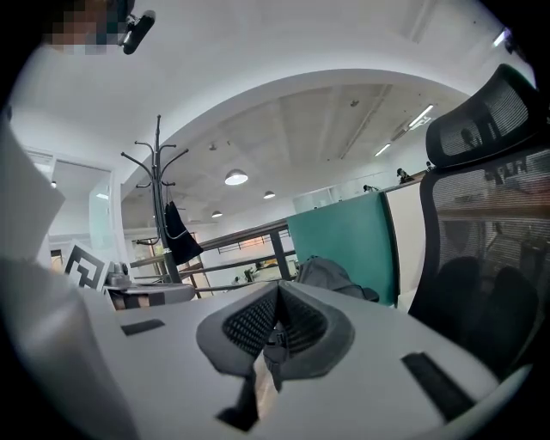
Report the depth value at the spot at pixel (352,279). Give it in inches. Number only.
28.1
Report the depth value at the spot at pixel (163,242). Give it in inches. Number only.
20.4
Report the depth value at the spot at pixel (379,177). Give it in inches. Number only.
200.7
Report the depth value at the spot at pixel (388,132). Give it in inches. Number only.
138.6
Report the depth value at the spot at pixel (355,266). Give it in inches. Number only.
28.2
